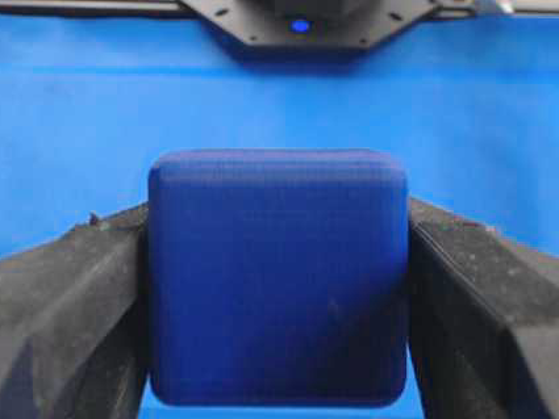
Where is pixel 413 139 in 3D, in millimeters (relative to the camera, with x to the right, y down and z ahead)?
(88, -46, 551)

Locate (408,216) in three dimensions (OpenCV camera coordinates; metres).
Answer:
(0.023, 0.001, 0.149)

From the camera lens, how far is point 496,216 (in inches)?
20.10

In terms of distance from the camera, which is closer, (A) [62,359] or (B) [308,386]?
(A) [62,359]

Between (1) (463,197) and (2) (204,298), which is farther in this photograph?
(1) (463,197)

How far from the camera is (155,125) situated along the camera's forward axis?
1.818ft

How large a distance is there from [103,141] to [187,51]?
0.101m

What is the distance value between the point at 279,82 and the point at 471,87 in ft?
0.441

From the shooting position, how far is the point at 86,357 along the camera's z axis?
4.72 inches

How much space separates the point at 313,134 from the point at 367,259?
1.377 feet

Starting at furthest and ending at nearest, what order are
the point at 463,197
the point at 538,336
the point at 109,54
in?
the point at 109,54 > the point at 463,197 > the point at 538,336

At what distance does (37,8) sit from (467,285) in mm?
568

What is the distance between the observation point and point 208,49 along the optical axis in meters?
0.601

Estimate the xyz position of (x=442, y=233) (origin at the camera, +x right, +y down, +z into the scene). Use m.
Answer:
(0.026, 0.004, 0.134)

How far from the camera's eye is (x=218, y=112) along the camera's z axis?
22.16 inches

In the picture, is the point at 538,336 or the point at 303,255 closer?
the point at 538,336

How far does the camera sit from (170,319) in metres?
0.138

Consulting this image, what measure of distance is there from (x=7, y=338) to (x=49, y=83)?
0.515 m

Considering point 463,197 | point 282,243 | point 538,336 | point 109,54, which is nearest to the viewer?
point 538,336

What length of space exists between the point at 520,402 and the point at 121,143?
466 millimetres

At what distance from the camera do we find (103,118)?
0.557 meters

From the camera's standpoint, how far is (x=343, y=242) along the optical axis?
0.136 meters

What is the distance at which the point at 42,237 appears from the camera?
1.614 feet
